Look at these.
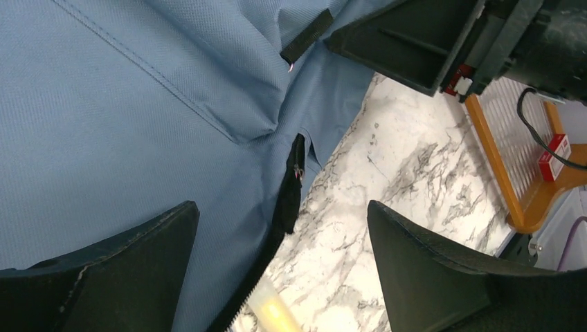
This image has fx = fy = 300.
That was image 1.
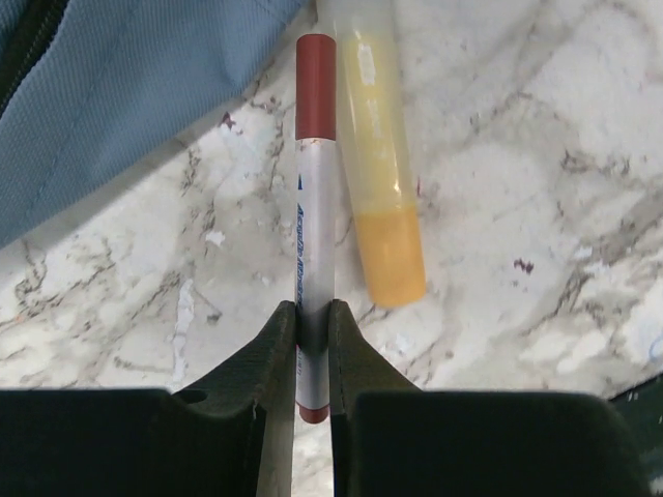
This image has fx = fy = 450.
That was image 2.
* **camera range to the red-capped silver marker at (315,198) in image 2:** 0.134 m.
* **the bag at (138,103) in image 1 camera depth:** 0.156 m.
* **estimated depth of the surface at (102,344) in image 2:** 0.200 m.
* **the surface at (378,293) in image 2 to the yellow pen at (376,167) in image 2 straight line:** 0.050 m.
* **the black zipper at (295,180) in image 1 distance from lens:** 0.189 m.
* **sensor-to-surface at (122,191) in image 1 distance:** 0.156 m.
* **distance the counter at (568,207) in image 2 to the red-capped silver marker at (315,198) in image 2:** 0.116 m.
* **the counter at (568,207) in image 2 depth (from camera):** 0.185 m.
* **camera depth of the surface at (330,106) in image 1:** 0.237 m.
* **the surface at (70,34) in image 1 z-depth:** 0.132 m.
